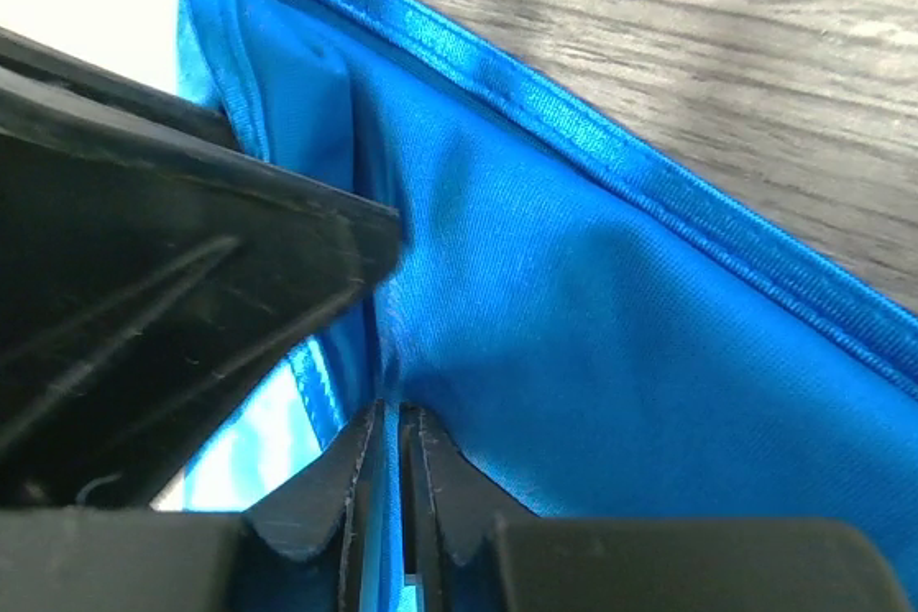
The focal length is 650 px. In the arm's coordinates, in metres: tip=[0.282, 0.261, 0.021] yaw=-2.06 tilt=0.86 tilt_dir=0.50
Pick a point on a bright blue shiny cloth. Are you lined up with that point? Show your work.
Bright blue shiny cloth: pixel (629, 350)
Spot straight below the gripper: (392, 423)
Error right in the image ≈ 0.052 m
Error up in the image ≈ 0.036 m
Image right, in the arm's axes = (cos(yaw), sin(yaw)) = (cos(-2.06), sin(-2.06)) = (-0.470, -0.883)
Image up, in the arm's axes = (-sin(yaw), cos(yaw)) = (0.883, -0.470)
Move = error right · image right + error up · image up = 0.052 · (-0.470, -0.883) + 0.036 · (0.883, -0.470) = (0.007, -0.063) m
New position = tip + move = (0.282, 0.261) + (0.007, -0.063) = (0.289, 0.198) m
Distance to move = √(0.007² + (-0.063)²) = 0.063 m
Lined up (within 0.02 m)? 0.063 ≥ 0.02, so no
